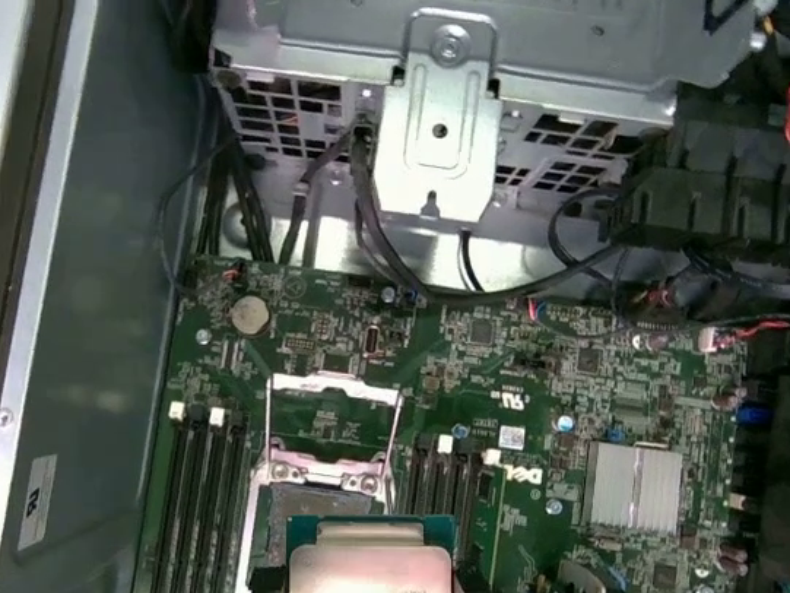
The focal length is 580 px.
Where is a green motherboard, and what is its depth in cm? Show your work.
Position in the image: (577, 456)
Edges: (153, 452), (729, 479)
Apparent size = sqrt((729 - 153)^2 + (479 - 452)^2) = 577 px
Real size: about 30.2 cm
Distance = focal length * real size / apparent size = 580 * 30.2 / 577 = 30.4 cm
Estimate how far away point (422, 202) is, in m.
0.230
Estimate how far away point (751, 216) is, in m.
0.236
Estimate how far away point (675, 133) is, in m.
0.236
